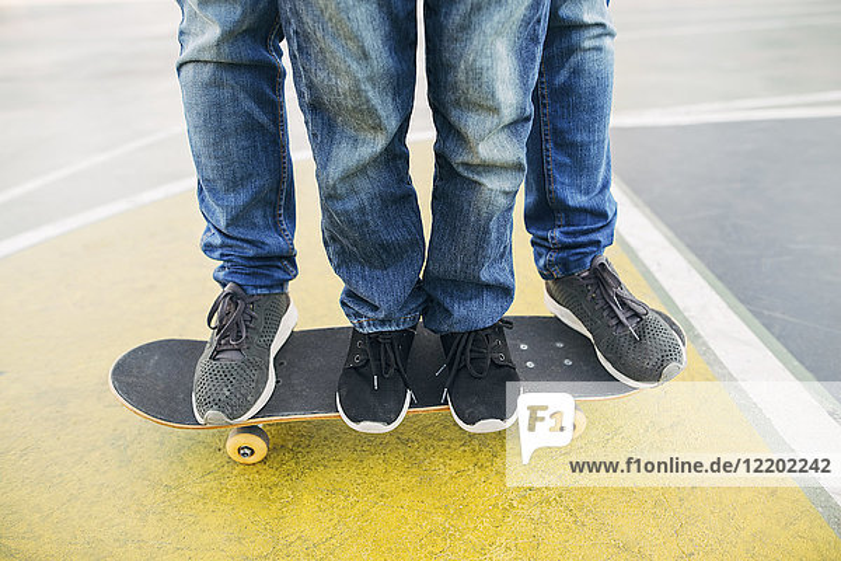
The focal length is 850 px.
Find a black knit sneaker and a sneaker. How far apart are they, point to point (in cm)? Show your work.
Black knit sneaker: pixel (618, 326), depth ~ 115.5 cm
Sneaker: pixel (240, 355), depth ~ 111.8 cm
Offset in the image plane ~ 50.8 cm
Depth offset = 115.5 - 111.8 = 3.7 cm
Distance = sqrt(offset in the image plane**2 + depth offset**2) = sqrt(50.8**2 + 3.7**2) = 50.9 cm
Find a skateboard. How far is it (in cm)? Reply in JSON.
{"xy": [320, 375], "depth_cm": 116.9}
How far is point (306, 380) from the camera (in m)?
1.16
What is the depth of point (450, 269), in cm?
107.1
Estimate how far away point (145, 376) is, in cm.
115.7
